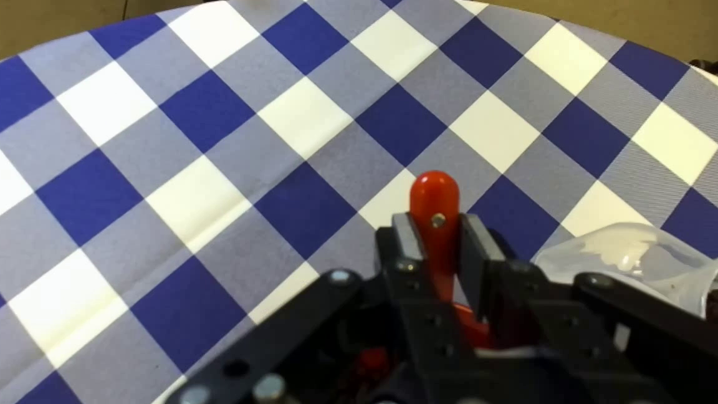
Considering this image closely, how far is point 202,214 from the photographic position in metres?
0.25

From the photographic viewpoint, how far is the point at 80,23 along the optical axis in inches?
42.88

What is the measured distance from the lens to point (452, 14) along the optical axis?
0.32 m

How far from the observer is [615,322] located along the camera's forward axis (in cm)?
11.4

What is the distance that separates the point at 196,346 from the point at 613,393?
195 millimetres

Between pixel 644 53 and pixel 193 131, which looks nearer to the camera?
pixel 193 131

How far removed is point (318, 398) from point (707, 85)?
1.157 feet

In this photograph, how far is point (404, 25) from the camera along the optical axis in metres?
0.31

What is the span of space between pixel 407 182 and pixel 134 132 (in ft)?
0.53

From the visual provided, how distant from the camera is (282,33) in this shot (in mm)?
298

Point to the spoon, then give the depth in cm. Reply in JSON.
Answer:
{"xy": [434, 198], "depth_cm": 15.4}

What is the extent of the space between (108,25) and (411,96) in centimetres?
19.8

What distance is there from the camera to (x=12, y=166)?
0.815 ft

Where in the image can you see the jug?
(624, 254)

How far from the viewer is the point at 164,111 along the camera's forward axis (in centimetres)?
27.0

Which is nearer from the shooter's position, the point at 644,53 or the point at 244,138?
the point at 244,138

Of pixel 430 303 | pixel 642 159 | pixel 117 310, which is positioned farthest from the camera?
pixel 642 159

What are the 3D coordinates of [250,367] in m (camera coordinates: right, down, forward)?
(-0.021, 0.032, 0.087)

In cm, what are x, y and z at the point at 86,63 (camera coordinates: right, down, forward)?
(-16.7, -8.5, 27.6)
